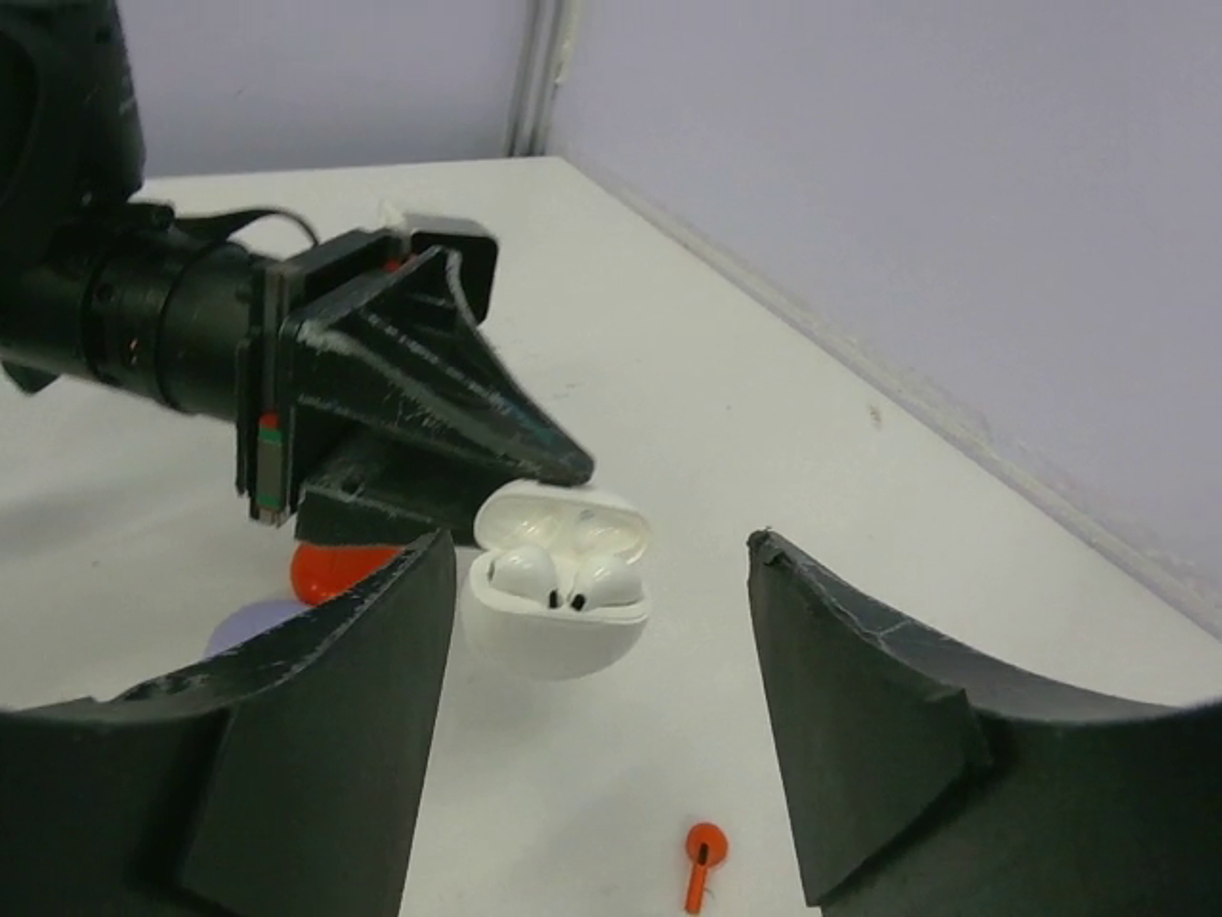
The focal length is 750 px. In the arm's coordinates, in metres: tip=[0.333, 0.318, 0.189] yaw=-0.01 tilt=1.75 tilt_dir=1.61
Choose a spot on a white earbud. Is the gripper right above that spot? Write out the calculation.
White earbud: pixel (524, 572)
Spot straight below the gripper: (470, 885)
Offset right in the image ≈ -0.011 m, ignoring height (the point only appears right of the landing spot because of the viewpoint)
Offset up in the image ≈ 0.018 m
Image right, in the arm's axes = (cos(yaw), sin(yaw)) = (cos(-0.01), sin(-0.01)) = (1.000, -0.010)
Image up, in the arm's axes = (-sin(yaw), cos(yaw)) = (0.010, 1.000)
Move = offset right × image right + offset up × image up = -0.011 × (1.000, -0.010) + 0.018 × (0.010, 1.000) = (-0.011, 0.018) m
Goal = tip + move = (0.333, 0.318) + (-0.011, 0.018) = (0.322, 0.336) m
Distance to move = √((-0.011)² + 0.018²) = 0.021 m
Lined up (within 0.02 m)? 0.021 ≥ 0.02, so no
